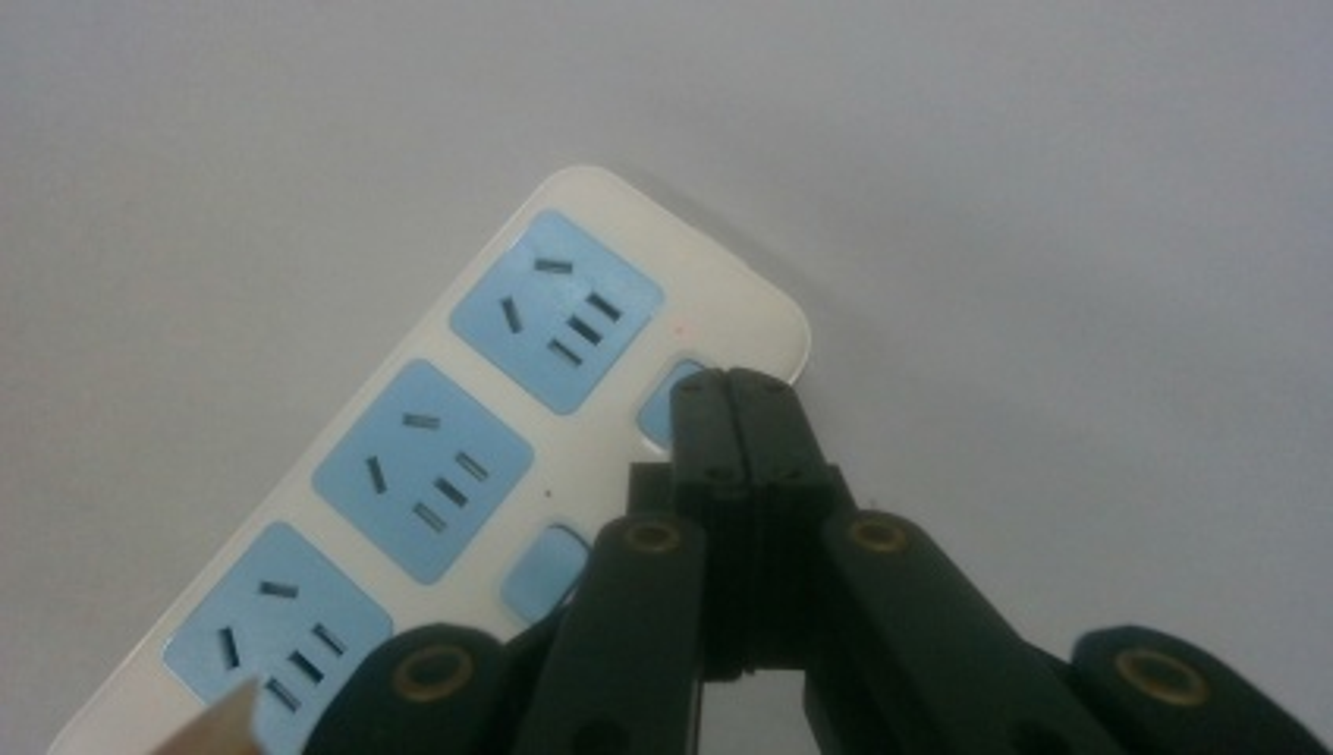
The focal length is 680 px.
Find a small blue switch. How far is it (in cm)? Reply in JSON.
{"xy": [539, 583], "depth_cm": 13.0}
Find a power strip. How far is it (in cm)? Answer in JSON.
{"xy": [441, 504], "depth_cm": 13.5}
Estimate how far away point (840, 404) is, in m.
0.167
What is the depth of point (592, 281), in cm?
14.4
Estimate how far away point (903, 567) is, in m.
0.068
